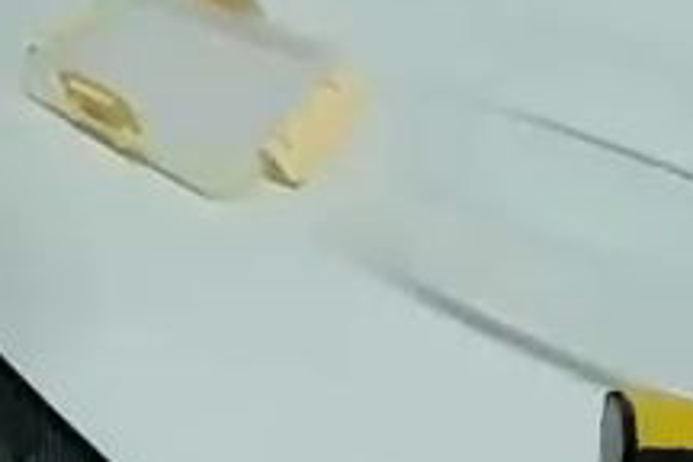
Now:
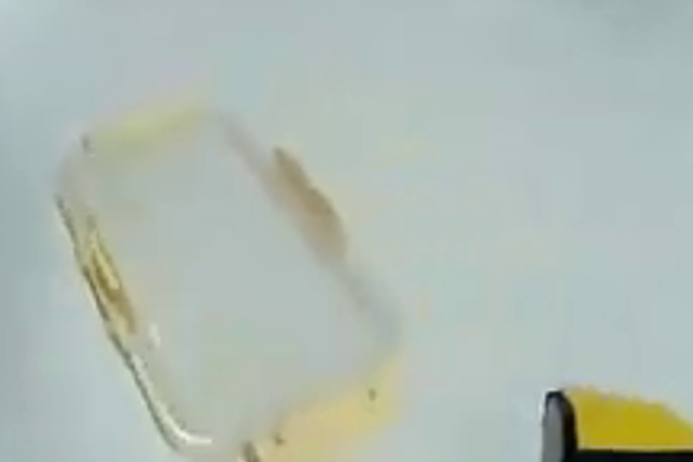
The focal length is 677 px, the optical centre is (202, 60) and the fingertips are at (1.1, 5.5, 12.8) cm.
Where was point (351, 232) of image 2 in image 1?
[264, 1]
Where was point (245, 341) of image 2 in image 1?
[223, 105]
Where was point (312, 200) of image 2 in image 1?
out of view
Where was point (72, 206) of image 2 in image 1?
[43, 93]
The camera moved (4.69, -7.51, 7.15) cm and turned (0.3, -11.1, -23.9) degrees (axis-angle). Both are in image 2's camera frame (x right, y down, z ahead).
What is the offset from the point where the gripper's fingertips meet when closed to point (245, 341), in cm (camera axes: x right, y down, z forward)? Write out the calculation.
In image 1: (223, 105)
Lens distortion: too large to triangulate
Depth by eye ≈ 26.5 cm
Right of the camera ≈ 1.8 cm
Down from the camera ≈ 11.7 cm
From the fingertips = (right, down, depth) - fingertips = (1.8, 11.7, 26.5) - (1.1, 5.5, 12.8) = (0.7, 6.2, 13.7) cm
Between the fingers? no
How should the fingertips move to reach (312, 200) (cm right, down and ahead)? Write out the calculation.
In image 1: out of view, so can't triangulate
Depth by eye ≈ 31.1 cm
Right of the camera ≈ 5.2 cm
Down from the camera ≈ 6.6 cm
From the fingertips = (right, down, depth) - fingertips = (5.2, 6.6, 31.1) - (1.1, 5.5, 12.8) = (4.1, 1.1, 18.3) cm
Between the fingers? no
